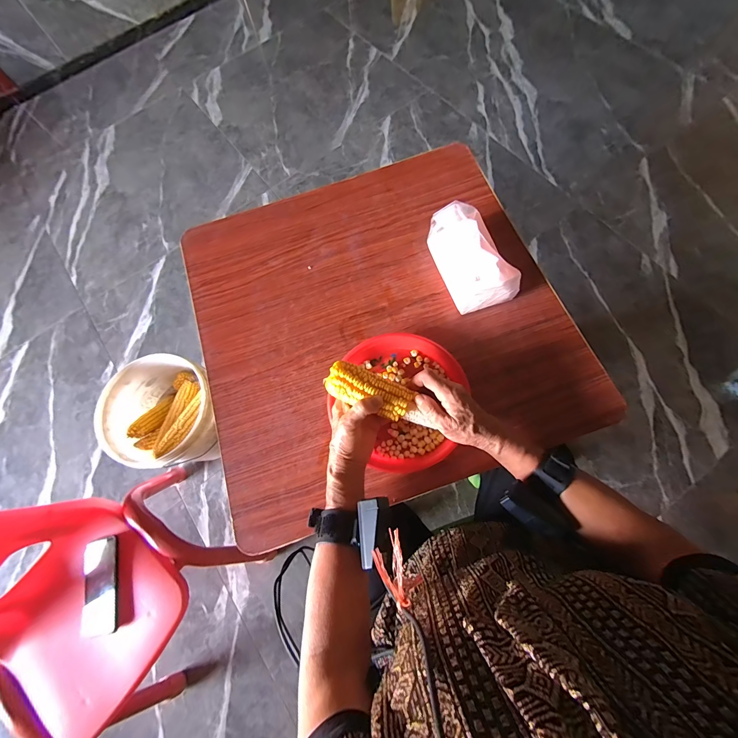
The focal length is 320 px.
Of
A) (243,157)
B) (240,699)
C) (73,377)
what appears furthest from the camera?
(243,157)

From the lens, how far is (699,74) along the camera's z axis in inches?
67.70

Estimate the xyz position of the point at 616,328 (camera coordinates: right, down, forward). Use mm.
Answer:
(816, -134, 1063)

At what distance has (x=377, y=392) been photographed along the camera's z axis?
413 millimetres

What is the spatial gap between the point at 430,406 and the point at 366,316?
214 millimetres

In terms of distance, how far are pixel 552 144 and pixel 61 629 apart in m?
2.096

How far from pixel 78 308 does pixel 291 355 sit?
107.2 cm

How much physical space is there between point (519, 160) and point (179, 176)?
140.1 cm

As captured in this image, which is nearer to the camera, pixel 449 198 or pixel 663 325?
pixel 449 198

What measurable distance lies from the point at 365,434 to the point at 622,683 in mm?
308

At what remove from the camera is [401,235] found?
59.8 centimetres

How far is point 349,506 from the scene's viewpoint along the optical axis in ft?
1.250

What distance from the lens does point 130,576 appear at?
0.586 meters

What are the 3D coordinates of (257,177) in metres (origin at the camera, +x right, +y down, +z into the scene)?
(-0.450, -0.775, 1.302)

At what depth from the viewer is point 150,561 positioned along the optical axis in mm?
589

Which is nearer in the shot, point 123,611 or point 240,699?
point 123,611

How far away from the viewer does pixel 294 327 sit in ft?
1.807

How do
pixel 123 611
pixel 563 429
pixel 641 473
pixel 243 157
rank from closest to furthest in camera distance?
1. pixel 563 429
2. pixel 123 611
3. pixel 641 473
4. pixel 243 157

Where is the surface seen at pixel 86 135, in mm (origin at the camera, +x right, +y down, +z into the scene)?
(-1257, -1039, 1436)

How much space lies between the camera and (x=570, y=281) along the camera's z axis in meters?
1.131

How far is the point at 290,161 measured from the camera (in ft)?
4.360

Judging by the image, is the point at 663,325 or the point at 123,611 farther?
the point at 663,325

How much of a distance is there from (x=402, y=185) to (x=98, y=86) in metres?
2.030
